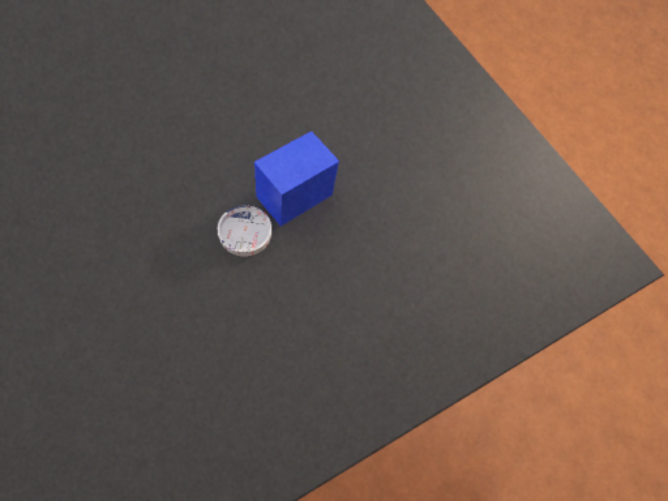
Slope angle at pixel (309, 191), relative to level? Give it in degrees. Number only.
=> 90
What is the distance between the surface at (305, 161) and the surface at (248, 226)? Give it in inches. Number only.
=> 3.4
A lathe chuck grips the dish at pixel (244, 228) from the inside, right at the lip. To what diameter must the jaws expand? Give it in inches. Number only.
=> 1.9
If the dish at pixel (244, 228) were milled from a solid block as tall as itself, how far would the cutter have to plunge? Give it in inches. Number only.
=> 0.3
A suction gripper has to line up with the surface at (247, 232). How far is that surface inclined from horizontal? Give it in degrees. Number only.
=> 0
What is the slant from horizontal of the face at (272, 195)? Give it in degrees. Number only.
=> 89
